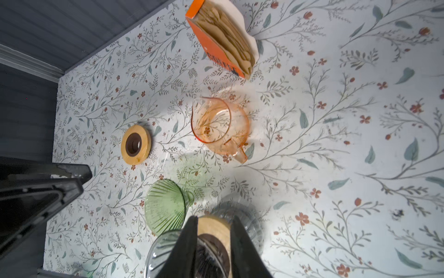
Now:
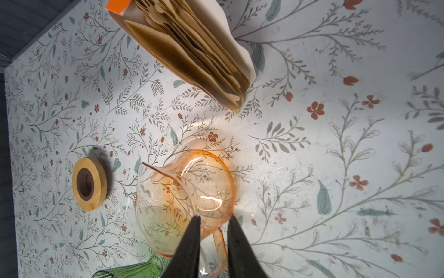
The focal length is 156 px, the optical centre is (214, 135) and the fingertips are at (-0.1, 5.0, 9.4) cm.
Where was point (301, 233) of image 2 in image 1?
[292, 143]
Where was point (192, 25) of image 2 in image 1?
[227, 23]
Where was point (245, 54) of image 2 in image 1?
[253, 41]
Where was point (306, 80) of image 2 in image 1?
[287, 55]
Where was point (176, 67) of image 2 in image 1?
[218, 43]
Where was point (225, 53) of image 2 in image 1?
[243, 39]
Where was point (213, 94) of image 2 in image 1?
[236, 61]
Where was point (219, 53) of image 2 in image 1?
[239, 39]
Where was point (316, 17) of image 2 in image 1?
[290, 24]
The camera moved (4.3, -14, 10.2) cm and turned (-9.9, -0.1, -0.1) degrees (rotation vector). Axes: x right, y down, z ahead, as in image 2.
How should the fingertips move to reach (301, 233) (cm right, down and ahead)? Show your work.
Match in image 1: (292, 143)
Lens distortion: small
Corrected for the turn = (292, 143) rotated by (9.9, 0.1, 0.1) degrees = (293, 116)
Disparity in y = 116 - 233 = -117 px
Pixels from centre = 116 - 135 = -19 px
Depth = (focal length * move down - pixels from centre * move ahead) / disparity = (156 * (-14) - (-19) * 10.2) / (-117) = (-2184 - (-193.8)) / (-117) = -1990.2 / (-117) = 17.0 cm
Right of the camera ~ 9.6 cm
Down from the camera ~ 10.0 cm
From the fingertips = (right, down, depth) - fingertips = (9.6, 10.0, 17.0) - (-0.1, 5.0, 9.4) = (9.7, 5.0, 7.6) cm
Between the fingers? no
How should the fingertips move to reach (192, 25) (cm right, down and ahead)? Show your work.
Match in image 1: (227, 23)
Lens distortion: small, but non-square pixels can throw off triangulation
Depth ~ 13.9 cm
Right of the camera ~ -2.0 cm
Down from the camera ~ -9.2 cm
From the fingertips = (right, down, depth) - fingertips = (-2.0, -9.2, 13.9) - (-0.1, 5.0, 9.4) = (-1.9, -14.2, 4.5) cm
Between the fingers? no
